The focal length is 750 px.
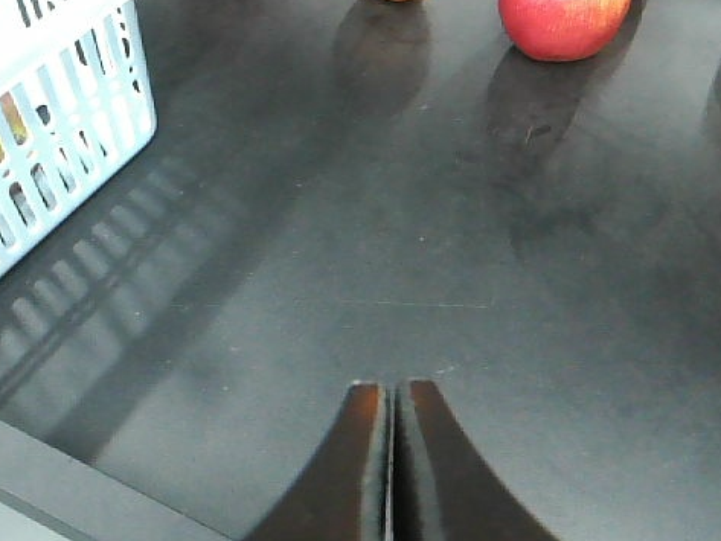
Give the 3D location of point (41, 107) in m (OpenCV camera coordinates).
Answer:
(-0.172, -0.088, 0.416)

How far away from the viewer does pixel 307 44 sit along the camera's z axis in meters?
0.593

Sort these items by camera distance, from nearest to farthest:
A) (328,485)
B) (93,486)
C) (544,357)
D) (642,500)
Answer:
(328,485)
(93,486)
(642,500)
(544,357)

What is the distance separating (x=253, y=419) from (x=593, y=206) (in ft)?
0.859

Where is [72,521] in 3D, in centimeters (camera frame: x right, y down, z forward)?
(-11.8, 10.3, 32.1)

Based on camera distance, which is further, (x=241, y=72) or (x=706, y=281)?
(x=241, y=72)

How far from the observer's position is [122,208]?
497 mm

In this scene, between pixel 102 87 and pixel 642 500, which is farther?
pixel 102 87

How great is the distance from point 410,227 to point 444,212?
2.6 centimetres

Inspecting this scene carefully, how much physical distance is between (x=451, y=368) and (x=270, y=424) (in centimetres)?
10.6

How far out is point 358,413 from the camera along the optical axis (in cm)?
10.7

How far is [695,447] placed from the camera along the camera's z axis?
406 mm

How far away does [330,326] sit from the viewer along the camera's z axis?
450 millimetres

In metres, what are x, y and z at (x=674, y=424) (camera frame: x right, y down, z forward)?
(0.172, 0.084, 0.414)

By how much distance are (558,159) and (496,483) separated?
46.9cm

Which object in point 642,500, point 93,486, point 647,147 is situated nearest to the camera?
point 93,486

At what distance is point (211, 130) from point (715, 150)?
359mm

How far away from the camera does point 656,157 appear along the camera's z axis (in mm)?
528

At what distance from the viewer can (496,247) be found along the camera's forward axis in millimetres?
482

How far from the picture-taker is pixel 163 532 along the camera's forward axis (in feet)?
1.064

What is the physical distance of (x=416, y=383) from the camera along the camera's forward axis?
0.116 metres

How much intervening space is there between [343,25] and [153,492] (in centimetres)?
38.9

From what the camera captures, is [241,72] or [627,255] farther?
[241,72]
